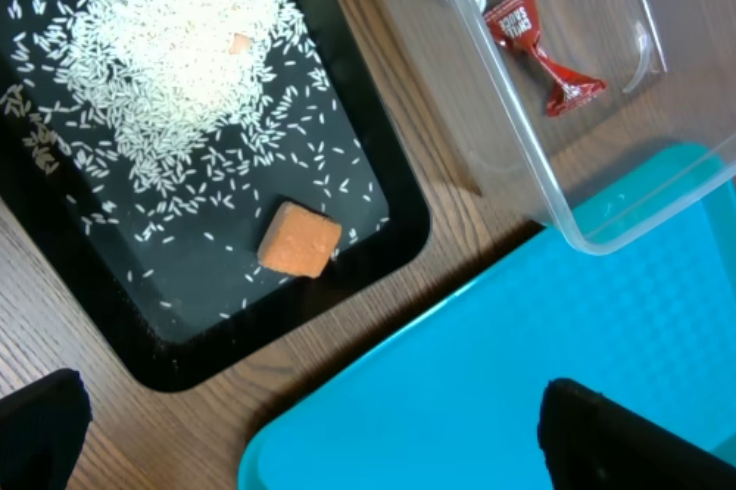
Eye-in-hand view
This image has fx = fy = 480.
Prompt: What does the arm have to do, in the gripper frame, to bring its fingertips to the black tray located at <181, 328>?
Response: The hand-frame displacement from the fingertips to the black tray located at <181, 328> is 8.1 cm to the left, 11.3 cm down and 16.4 cm forward.

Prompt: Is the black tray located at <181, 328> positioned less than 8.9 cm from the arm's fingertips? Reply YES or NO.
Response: NO

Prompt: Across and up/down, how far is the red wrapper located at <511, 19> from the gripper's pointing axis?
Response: You'd move 11.5 cm to the right and 5.9 cm up.

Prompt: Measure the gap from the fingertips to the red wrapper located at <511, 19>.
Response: Estimated at 26.5 cm.

